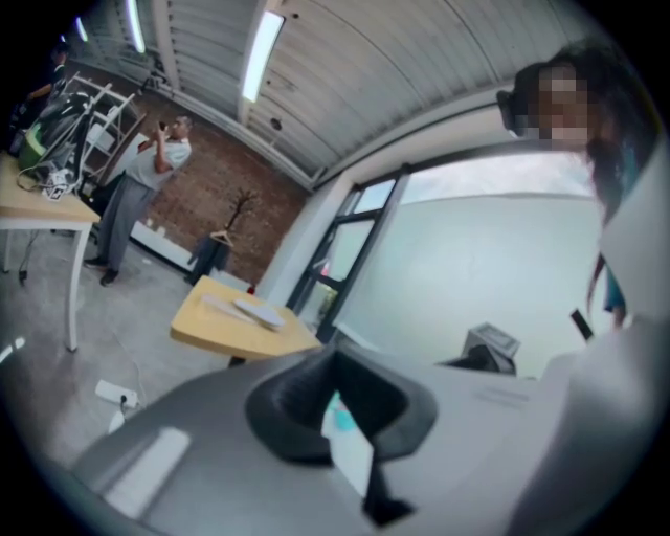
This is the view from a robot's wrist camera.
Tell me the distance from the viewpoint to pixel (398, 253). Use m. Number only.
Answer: 1.3
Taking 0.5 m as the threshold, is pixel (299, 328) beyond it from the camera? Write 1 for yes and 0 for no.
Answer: 1
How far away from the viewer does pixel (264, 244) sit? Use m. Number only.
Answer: 2.9
